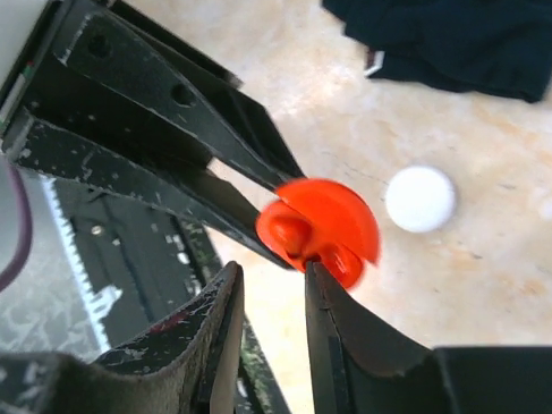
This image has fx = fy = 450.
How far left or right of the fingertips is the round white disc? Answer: Right 98mm
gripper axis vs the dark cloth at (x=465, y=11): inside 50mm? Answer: No
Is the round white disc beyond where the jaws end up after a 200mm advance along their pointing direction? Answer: No
